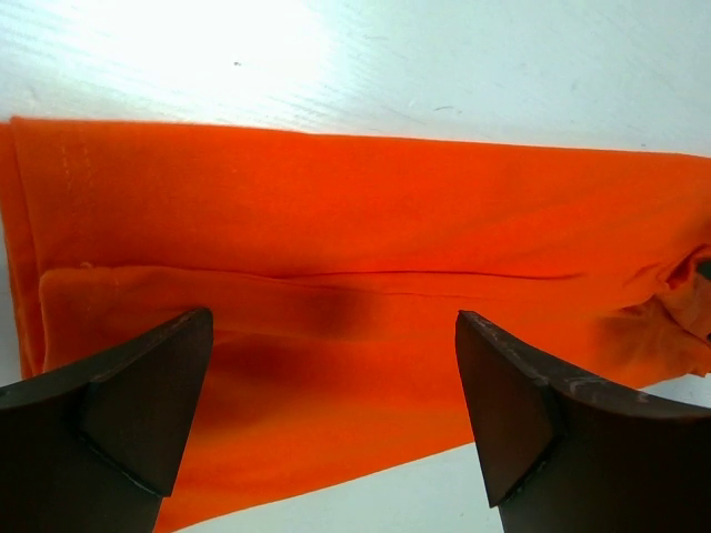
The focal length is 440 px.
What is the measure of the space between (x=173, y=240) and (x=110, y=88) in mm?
56

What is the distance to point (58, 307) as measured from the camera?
145 millimetres

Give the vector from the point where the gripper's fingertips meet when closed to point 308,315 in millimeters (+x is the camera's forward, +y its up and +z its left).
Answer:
(49, -4, 12)

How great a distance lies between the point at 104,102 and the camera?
148 mm

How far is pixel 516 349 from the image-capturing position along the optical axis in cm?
10.5

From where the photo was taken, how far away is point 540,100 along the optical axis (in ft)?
0.781

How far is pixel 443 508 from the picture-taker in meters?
0.329

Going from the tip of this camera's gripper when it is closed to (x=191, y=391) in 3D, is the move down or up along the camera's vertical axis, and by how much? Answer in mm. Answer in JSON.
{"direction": "down", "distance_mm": 20}

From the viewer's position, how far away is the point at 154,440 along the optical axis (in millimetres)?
108

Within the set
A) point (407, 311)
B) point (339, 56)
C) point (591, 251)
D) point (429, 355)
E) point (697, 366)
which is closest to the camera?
point (339, 56)

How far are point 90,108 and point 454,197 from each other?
0.161 meters

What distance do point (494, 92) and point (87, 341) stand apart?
215mm

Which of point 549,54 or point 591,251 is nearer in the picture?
point 549,54

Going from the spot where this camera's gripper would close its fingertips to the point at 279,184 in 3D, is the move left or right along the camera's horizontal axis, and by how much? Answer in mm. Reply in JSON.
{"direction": "left", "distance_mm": 22}

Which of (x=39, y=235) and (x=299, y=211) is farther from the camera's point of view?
(x=299, y=211)

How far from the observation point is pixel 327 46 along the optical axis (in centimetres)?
17.6

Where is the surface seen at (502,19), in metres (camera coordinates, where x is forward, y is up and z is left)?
(0.210, 0.122, -0.076)

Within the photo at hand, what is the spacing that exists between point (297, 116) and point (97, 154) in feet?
0.251

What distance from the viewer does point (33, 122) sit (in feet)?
0.446

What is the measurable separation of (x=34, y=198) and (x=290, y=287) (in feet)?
0.317

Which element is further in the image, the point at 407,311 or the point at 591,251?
the point at 591,251

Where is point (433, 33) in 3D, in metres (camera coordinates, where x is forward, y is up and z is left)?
(0.196, 0.107, -0.039)

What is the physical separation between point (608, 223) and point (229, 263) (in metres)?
0.251

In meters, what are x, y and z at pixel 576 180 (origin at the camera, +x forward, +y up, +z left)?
(0.262, 0.055, -0.139)

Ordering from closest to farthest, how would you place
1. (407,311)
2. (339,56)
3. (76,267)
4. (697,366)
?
(76,267) → (339,56) → (407,311) → (697,366)

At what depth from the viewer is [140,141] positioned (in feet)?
0.485

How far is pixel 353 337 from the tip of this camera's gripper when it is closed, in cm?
7.0
